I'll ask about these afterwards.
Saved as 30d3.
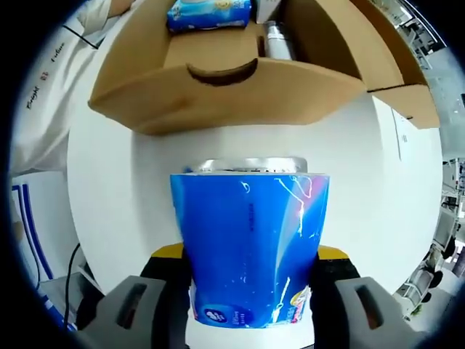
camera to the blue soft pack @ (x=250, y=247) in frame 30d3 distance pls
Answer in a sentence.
The camera is separated from the blue soft pack @ (x=250, y=247) in frame 30d3 by 70 millimetres.
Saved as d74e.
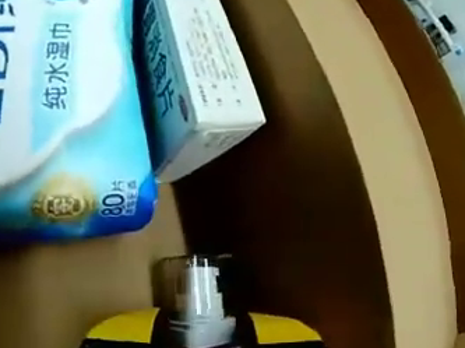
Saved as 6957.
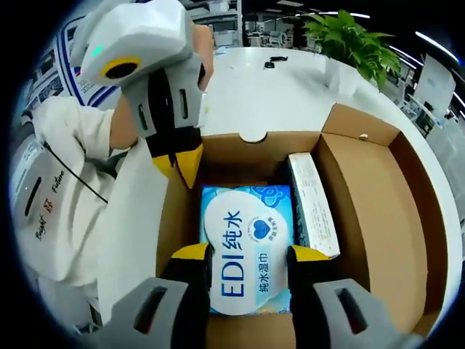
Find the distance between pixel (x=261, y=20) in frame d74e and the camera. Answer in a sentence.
In camera coordinates, pixel (x=261, y=20) in frame d74e has a depth of 108 millimetres.
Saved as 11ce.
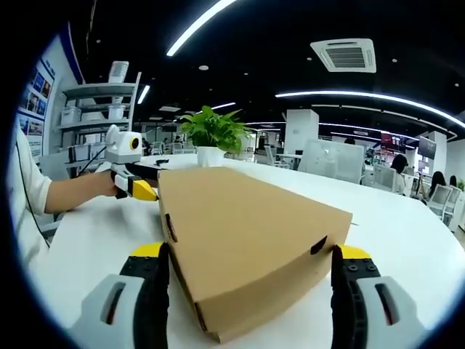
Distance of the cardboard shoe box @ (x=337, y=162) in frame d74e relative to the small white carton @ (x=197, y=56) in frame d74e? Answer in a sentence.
The straight-line distance between the small white carton @ (x=197, y=56) in frame d74e and the cardboard shoe box @ (x=337, y=162) in frame d74e is 59 millimetres.
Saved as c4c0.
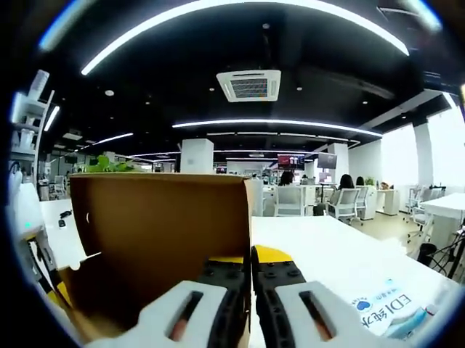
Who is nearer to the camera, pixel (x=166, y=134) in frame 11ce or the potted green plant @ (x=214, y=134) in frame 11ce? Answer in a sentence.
Looking at pixel (x=166, y=134) in frame 11ce and the potted green plant @ (x=214, y=134) in frame 11ce, what sits nearer the lens is the potted green plant @ (x=214, y=134) in frame 11ce.
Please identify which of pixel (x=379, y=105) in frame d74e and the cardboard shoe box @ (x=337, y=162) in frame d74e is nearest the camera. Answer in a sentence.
Looking at pixel (x=379, y=105) in frame d74e and the cardboard shoe box @ (x=337, y=162) in frame d74e, the camera sits closer to the cardboard shoe box @ (x=337, y=162) in frame d74e.
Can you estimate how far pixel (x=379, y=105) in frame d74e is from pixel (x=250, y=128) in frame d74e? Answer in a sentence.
Between pixel (x=250, y=128) in frame d74e and pixel (x=379, y=105) in frame d74e, the distance is 65 millimetres.
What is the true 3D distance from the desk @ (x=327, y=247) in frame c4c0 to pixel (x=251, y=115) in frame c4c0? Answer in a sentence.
A straight line from the desk @ (x=327, y=247) in frame c4c0 to pixel (x=251, y=115) in frame c4c0 would be 3477 millimetres long.
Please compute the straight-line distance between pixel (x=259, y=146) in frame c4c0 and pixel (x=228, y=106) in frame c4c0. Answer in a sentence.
The estimated distance from pixel (x=228, y=106) in frame c4c0 to pixel (x=259, y=146) in frame c4c0 is 1893 millimetres.
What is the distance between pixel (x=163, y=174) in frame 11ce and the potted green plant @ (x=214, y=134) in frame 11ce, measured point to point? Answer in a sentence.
The real-world distance between pixel (x=163, y=174) in frame 11ce and the potted green plant @ (x=214, y=134) in frame 11ce is approximately 528 millimetres.
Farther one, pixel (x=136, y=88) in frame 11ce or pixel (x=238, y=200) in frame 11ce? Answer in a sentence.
As for pixel (x=136, y=88) in frame 11ce and pixel (x=238, y=200) in frame 11ce, the farther away is pixel (x=136, y=88) in frame 11ce.
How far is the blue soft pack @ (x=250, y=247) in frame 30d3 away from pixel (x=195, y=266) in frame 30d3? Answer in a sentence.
The distance from the blue soft pack @ (x=250, y=247) in frame 30d3 to pixel (x=195, y=266) in frame 30d3 is 35 millimetres.
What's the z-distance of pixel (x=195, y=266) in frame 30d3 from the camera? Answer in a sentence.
The camera sees pixel (x=195, y=266) in frame 30d3 at a depth of 73 millimetres.
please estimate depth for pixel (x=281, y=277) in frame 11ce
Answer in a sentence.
The estimated depth of pixel (x=281, y=277) in frame 11ce from the camera is 71 millimetres.
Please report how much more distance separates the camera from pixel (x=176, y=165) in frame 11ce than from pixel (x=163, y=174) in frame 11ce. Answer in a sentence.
Pixel (x=176, y=165) in frame 11ce is farther from the camera than pixel (x=163, y=174) in frame 11ce by 698 millimetres.
